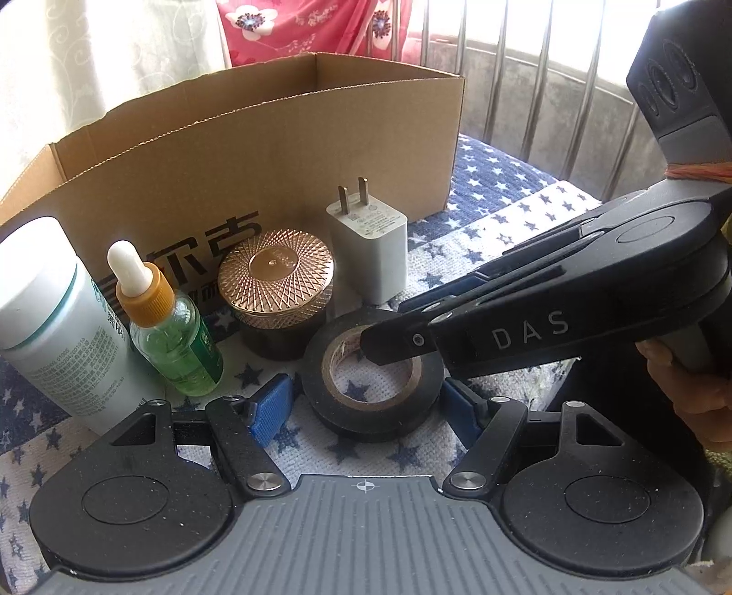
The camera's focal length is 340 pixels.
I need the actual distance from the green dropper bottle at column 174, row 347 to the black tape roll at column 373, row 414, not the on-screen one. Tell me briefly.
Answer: Approximately 3 inches.
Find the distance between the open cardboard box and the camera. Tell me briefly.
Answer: 7 inches, roughly.
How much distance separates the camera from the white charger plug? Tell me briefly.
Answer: 6 inches or so.
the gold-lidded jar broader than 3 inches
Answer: No.
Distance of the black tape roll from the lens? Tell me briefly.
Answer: It's about 5 inches away.
